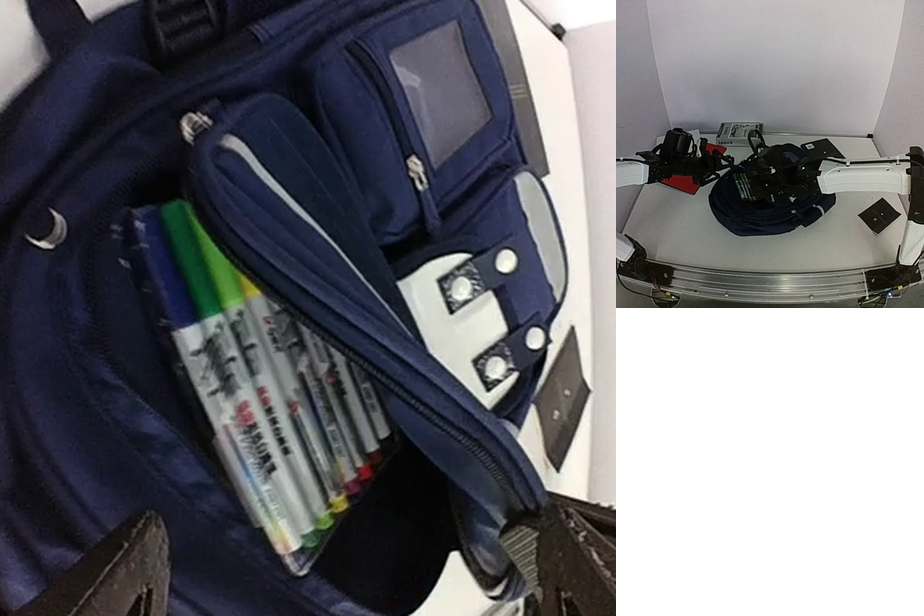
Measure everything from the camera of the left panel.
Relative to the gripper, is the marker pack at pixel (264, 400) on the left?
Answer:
yes
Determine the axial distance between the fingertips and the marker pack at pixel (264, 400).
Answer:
It's 8.9 cm.
